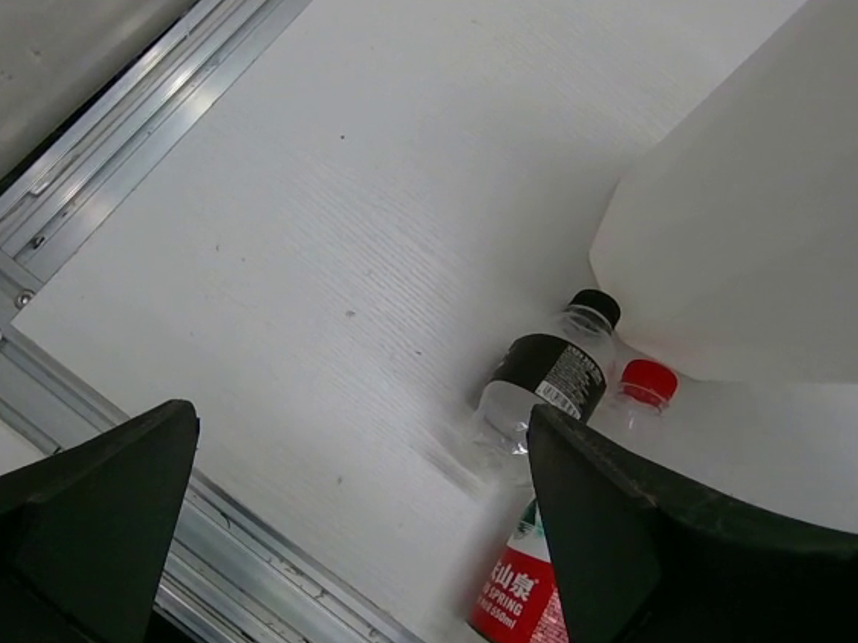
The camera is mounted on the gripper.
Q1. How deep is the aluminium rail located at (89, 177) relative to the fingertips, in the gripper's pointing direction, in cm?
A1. Approximately 24.8cm.

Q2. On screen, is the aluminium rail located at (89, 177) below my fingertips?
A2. No.

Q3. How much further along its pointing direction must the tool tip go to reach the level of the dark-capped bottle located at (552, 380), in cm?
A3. Approximately 11.5cm.

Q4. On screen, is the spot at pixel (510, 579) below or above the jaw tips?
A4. Below.

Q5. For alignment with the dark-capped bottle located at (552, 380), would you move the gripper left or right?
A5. Right.

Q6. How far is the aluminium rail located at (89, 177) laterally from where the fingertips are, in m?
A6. Left 0.186m.

